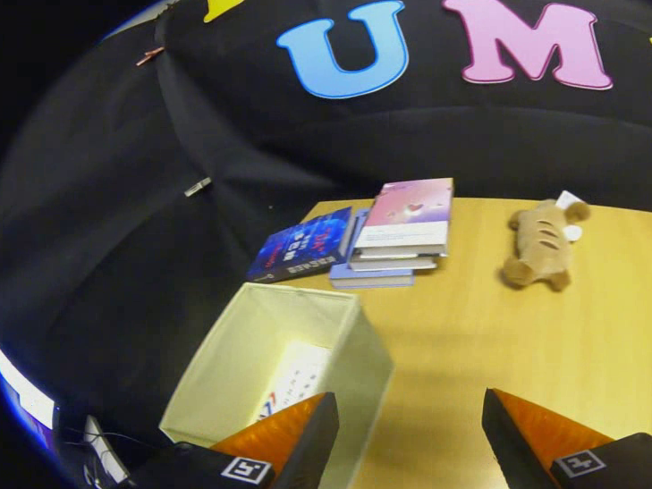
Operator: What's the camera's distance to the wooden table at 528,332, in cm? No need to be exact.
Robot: 34
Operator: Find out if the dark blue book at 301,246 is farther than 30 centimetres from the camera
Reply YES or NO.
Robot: YES
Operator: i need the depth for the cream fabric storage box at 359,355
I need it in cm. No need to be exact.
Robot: 30
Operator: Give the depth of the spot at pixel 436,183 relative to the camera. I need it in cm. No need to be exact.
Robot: 60
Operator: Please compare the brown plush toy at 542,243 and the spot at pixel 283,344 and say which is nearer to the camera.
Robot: brown plush toy at 542,243
